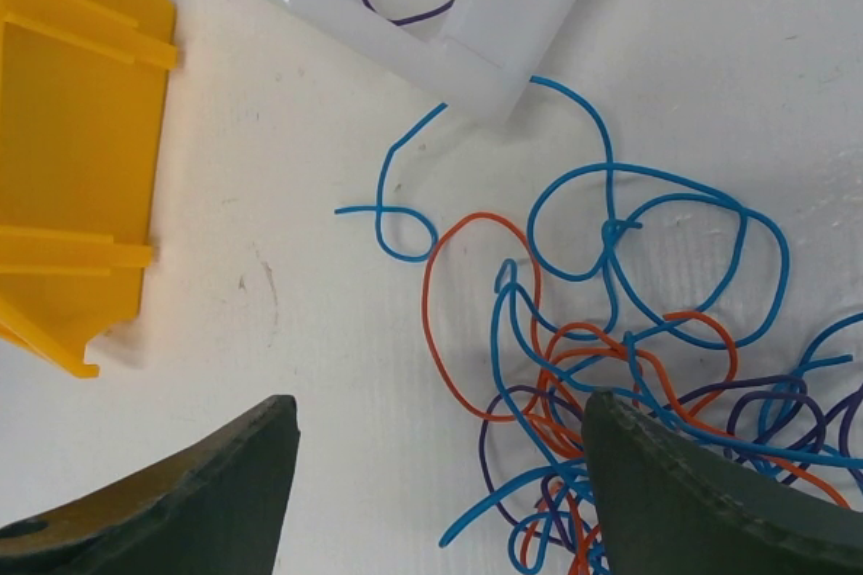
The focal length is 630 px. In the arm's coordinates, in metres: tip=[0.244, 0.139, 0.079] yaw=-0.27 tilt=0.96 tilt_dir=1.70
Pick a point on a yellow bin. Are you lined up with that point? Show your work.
Yellow bin: pixel (19, 250)
Spot straight below the gripper: (536, 380)
Offset right in the image ~ -0.182 m
Offset up in the image ~ 0.047 m
Image right, in the arm's axes = (cos(yaw), sin(yaw)) = (cos(-0.27), sin(-0.27)) = (0.964, -0.267)
Image up, in the arm's axes = (-sin(yaw), cos(yaw)) = (0.267, 0.964)
Move = offset right * image right + offset up * image up = -0.182 * (0.964, -0.267) + 0.047 * (0.267, 0.964) = (-0.163, 0.094) m
Target = tip + move = (0.244, 0.139) + (-0.163, 0.094) = (0.081, 0.233) m
Distance to move = sqrt((-0.163)**2 + 0.094**2) = 0.188 m
Lined up (within 0.02 m)? 0.188 >= 0.02, so no
